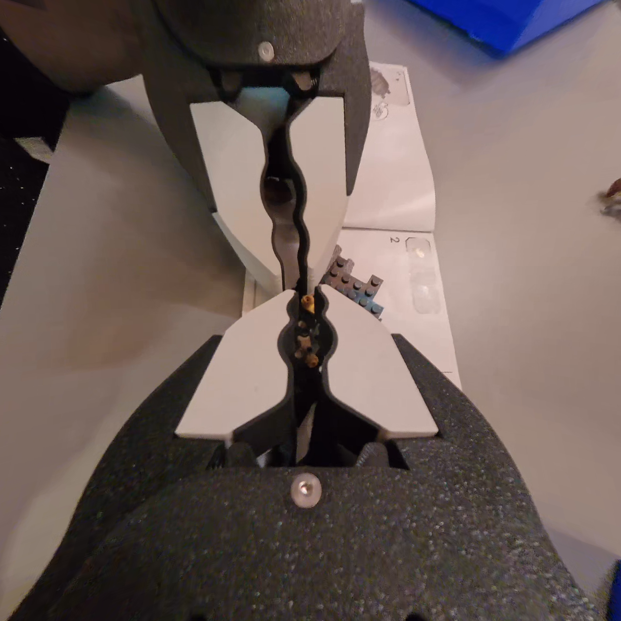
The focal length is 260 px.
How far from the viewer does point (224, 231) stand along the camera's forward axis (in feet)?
0.402

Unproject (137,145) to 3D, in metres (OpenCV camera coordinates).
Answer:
(-0.128, -0.122, 0.194)

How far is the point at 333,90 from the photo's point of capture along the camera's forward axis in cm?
11.3

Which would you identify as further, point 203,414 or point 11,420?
point 11,420

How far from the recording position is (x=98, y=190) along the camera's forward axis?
0.179m

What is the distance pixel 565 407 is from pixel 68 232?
1.061 ft

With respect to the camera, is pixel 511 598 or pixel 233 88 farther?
pixel 233 88

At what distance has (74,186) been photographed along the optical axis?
7.04 inches

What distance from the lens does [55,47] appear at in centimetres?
16.6

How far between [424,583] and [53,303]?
0.207 meters

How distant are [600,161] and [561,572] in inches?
12.58

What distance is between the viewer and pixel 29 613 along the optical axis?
4.0cm

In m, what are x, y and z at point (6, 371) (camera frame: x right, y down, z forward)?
(-0.162, 0.033, 0.139)

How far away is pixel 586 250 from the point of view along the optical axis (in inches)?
7.48

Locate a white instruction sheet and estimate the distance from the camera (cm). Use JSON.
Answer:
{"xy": [386, 201], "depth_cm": 19.2}

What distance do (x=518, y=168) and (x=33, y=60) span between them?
0.357 m

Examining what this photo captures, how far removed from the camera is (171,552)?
42mm

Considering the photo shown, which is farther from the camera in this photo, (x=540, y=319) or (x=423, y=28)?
(x=423, y=28)
